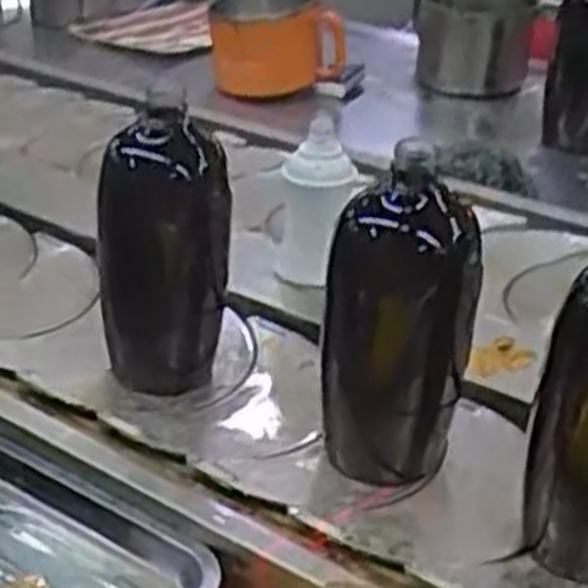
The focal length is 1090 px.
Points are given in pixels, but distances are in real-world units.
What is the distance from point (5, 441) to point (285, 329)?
0.242 m

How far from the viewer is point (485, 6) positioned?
1506 mm

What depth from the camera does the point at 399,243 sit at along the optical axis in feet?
2.067

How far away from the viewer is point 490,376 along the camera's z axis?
2.546ft

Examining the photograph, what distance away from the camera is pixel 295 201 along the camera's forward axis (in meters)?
0.895

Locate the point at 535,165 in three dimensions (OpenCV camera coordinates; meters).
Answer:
(0.257, -0.136, 1.236)

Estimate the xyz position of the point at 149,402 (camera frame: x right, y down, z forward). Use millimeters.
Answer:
(-99, 75, 746)

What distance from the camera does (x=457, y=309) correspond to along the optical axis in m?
0.646

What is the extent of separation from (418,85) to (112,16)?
0.533 m

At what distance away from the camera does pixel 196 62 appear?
1540 mm

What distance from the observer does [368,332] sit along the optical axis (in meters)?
0.659

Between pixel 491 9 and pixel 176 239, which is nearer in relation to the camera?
pixel 176 239

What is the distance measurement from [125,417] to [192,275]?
10.8cm

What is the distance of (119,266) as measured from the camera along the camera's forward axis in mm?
767

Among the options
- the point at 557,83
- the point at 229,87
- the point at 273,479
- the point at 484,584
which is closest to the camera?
the point at 484,584

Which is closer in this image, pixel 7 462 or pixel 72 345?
pixel 7 462

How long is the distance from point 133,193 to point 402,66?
0.885 m

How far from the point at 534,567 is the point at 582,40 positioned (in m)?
0.805

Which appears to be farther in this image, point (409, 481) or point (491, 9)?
point (491, 9)

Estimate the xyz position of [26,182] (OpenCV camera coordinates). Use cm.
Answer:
(-25.9, -10.9, 105.6)

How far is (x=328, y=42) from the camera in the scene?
1510 millimetres

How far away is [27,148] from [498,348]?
1.948ft

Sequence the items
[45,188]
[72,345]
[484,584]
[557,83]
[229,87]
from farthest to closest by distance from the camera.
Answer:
[229,87]
[557,83]
[45,188]
[72,345]
[484,584]
